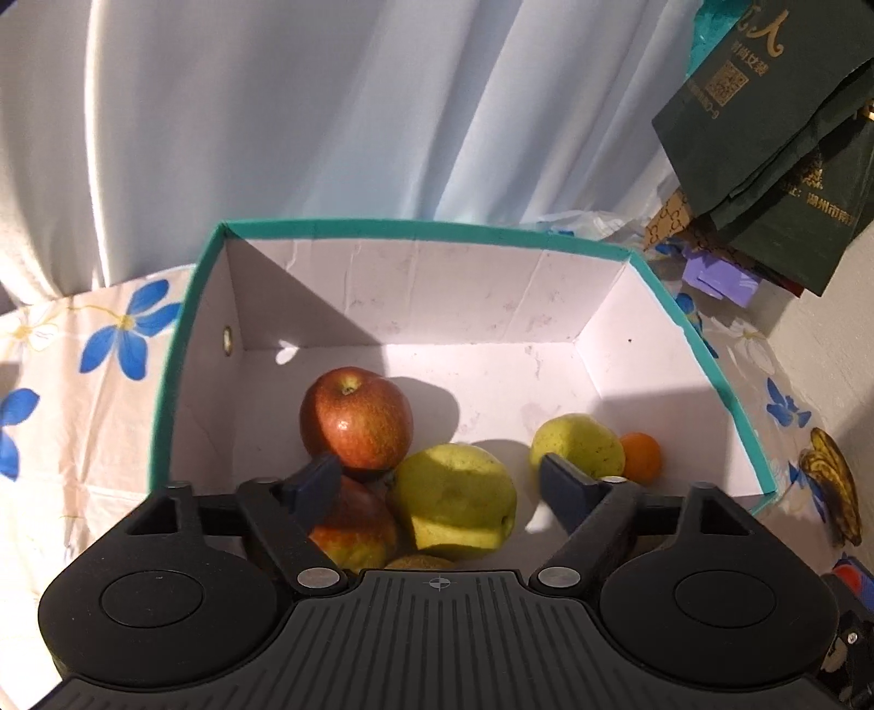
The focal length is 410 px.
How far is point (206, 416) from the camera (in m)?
0.177
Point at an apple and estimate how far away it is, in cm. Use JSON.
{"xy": [356, 415], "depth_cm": 19.9}
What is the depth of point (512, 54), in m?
0.292
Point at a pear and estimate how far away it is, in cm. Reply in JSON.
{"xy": [450, 494], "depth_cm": 18.2}
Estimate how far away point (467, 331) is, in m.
0.312
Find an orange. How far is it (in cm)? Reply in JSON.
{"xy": [642, 449], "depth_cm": 24.5}
